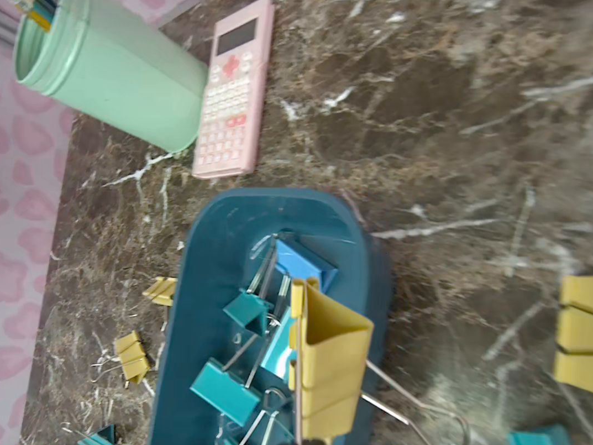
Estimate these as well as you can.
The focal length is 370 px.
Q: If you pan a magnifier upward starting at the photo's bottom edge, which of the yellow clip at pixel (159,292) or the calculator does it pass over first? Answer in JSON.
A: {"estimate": "the yellow clip"}
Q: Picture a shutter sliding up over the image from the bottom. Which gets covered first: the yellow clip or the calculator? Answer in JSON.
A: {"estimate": "the yellow clip"}
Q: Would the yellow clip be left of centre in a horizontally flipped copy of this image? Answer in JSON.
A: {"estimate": "no"}
